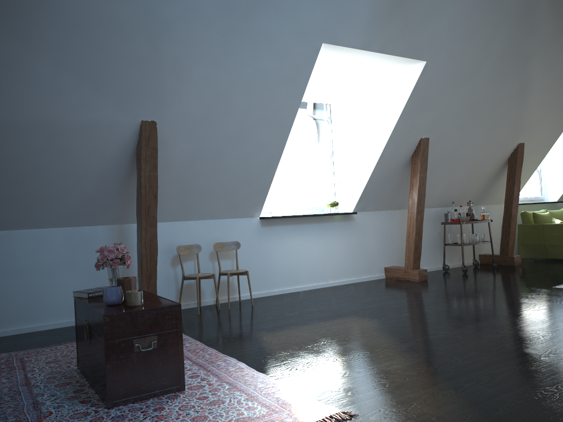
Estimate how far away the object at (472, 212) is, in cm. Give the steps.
Opposite edges: (471, 201), (472, 220)
Real size ~ 29.0 cm
Size in the image = sqrt((472 - 471)**2 + (220 - 201)**2) = 19 px
Focal length ~ 490 px
Distance = focal length * real size / size in the image = 490 * 29.0 / 19 = 747.9 cm
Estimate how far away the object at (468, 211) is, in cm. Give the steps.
Opposite edges: (470, 200), (468, 220)
Real size ~ 29.5 cm
Size in the image = sqrt((470 - 468)**2 + (220 - 200)**2) = 20 px
Distance = focal length * real size / size in the image = 490 * 29.5 / 20 = 722.8 cm
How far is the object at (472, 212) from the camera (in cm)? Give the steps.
Opposite edges: (469, 201), (474, 220)
Real size ~ 28.5 cm
Size in the image = sqrt((474 - 469)**2 + (220 - 201)**2) = 20 px
Distance = focal length * real size / size in the image = 490 * 28.5 / 20 = 698.2 cm
